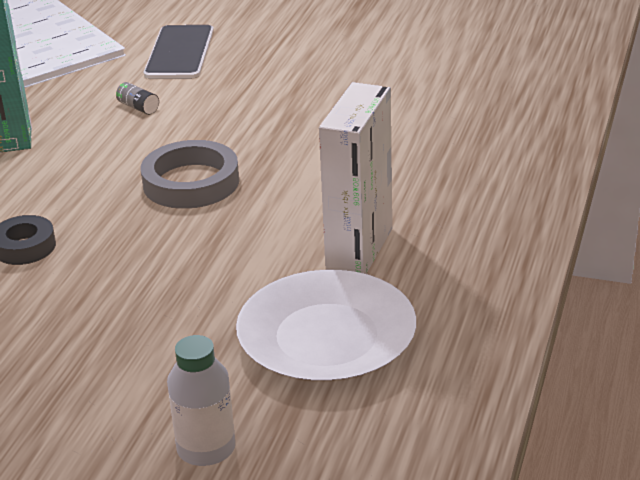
From the viewpoint of this photo, the bottle near (x=200, y=403) is one hundred centimetres away.
Measured point to point, the bottle near (x=200, y=403) and the box near (x=356, y=177) are twenty-nine centimetres apart.
The camera sees the box near (x=356, y=177) at a depth of one hundred eighteen centimetres.
The camera sees the plate near (x=326, y=324) at a depth of one hundred eighteen centimetres.
In camera coordinates, pixel (x=401, y=147) has a depth of one hundred forty-five centimetres.
The camera is separated from pixel (x=311, y=182) by one hundred forty centimetres.
